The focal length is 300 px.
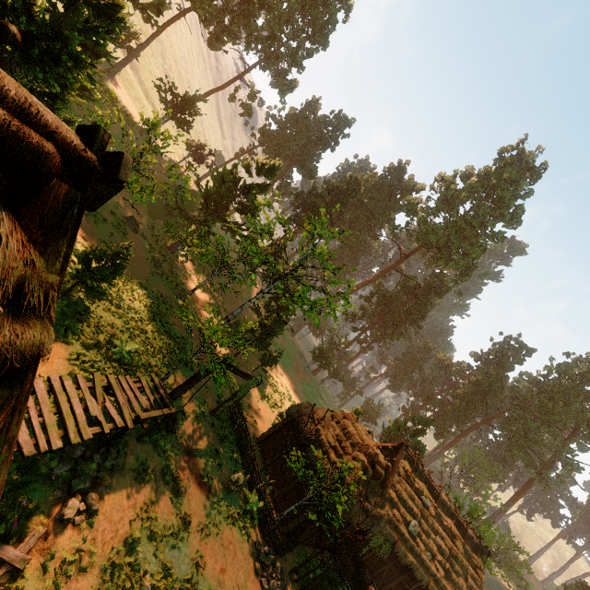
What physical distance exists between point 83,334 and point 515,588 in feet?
298

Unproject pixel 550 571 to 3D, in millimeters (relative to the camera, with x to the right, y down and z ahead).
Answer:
(66340, 71599, 76500)

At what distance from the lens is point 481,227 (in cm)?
4962

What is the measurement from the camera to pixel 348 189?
52000 mm

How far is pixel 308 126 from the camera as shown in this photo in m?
48.1

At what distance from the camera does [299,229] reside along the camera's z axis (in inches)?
2085

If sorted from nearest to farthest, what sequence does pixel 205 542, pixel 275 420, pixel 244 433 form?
pixel 205 542 < pixel 244 433 < pixel 275 420

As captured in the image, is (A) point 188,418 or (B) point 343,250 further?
(B) point 343,250

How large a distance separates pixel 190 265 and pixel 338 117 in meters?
41.1

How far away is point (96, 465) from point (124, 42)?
4200cm

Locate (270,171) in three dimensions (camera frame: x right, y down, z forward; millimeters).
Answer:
(-2349, -11920, 28359)

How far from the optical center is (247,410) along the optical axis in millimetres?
23156

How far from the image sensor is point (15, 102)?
2533 mm

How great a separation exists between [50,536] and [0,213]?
8.61m

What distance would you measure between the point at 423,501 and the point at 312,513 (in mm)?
13319

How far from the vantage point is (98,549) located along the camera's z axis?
788cm

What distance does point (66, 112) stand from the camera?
2220 centimetres

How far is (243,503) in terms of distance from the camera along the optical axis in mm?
14758

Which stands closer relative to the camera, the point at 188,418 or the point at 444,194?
the point at 188,418

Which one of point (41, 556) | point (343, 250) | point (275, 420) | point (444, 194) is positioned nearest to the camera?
point (41, 556)

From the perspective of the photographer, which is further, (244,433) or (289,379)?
(289,379)

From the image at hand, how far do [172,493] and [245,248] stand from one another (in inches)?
678

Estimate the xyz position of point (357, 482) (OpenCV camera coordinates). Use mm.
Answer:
(3474, 10473, 16469)
